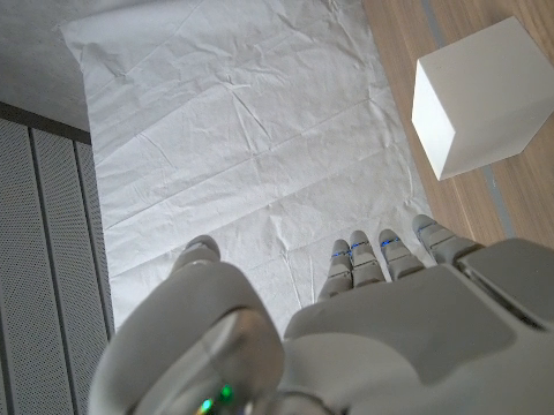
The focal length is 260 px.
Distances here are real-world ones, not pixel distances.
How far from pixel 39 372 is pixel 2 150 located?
0.910m

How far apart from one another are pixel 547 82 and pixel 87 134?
6.756 ft

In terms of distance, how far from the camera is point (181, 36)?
0.754 metres

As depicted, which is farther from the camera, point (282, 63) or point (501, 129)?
point (282, 63)

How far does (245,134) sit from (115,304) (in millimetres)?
544

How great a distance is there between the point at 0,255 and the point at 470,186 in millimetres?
1615

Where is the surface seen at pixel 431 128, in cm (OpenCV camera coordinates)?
(12.1, -5.7, 19.3)

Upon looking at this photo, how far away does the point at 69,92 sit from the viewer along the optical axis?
54.84 inches

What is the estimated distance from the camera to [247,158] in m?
0.643

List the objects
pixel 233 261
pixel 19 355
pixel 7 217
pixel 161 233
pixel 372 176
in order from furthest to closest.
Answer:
pixel 7 217 > pixel 19 355 > pixel 161 233 > pixel 233 261 > pixel 372 176

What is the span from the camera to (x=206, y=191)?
0.670 metres

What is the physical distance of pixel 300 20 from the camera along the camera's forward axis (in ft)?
2.038

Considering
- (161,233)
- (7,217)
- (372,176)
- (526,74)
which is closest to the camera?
(526,74)

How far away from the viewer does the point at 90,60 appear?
879 millimetres

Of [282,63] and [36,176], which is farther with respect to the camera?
[36,176]

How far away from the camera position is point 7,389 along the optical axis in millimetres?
1027

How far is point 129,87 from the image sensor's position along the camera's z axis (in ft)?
2.678

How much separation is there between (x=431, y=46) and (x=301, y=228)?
37.6 cm

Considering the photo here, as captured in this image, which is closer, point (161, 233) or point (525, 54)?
point (525, 54)

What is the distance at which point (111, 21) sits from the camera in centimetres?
85.3

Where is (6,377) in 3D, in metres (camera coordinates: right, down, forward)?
(-1.010, 0.592, 1.035)

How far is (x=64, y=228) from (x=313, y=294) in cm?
142.2

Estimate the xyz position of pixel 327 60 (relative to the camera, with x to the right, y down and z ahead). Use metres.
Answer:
(0.119, -0.311, 0.599)
